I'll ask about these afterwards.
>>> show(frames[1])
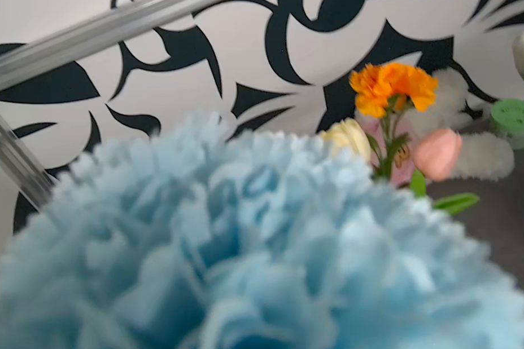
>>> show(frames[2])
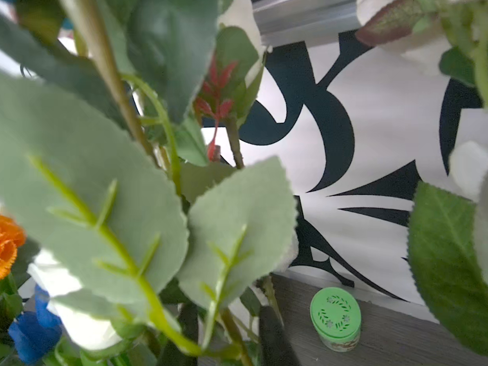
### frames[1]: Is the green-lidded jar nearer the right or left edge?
Right.

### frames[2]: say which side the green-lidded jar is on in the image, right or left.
Right.

